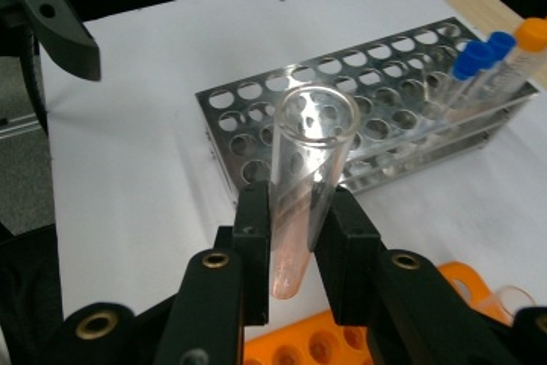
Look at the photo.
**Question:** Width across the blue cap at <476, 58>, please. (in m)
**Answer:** 0.016 m

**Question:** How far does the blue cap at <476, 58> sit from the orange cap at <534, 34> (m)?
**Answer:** 0.042 m

